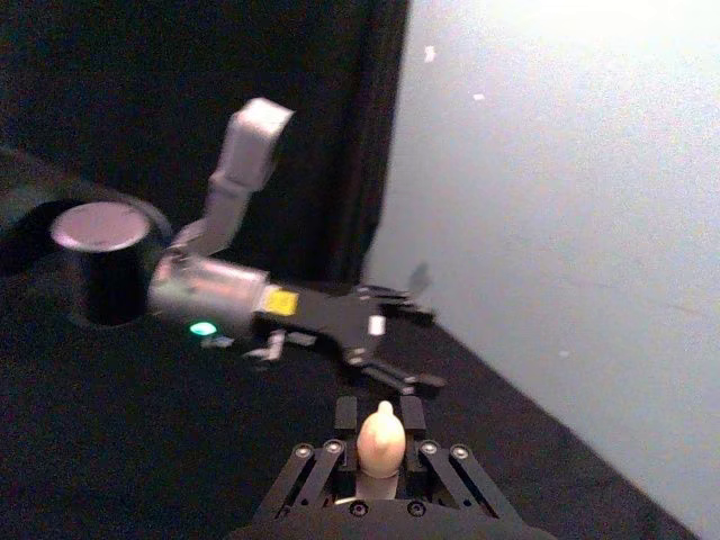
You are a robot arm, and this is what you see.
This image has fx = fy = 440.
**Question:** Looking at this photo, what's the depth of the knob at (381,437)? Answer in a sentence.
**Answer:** That's 5.4 in.

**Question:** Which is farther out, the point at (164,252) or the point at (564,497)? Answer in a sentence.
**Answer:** The point at (564,497) is the farther one.

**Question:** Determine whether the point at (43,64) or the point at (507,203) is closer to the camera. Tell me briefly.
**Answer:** Looks like the point at (507,203).

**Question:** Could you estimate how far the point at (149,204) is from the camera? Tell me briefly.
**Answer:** About 33.7 in.

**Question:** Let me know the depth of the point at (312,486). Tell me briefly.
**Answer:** About 4.5 in from the camera.

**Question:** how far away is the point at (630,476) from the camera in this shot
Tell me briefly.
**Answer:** 17.4 in from the camera.

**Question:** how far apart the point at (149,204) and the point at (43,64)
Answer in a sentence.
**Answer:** The distance is about 10.8 in.

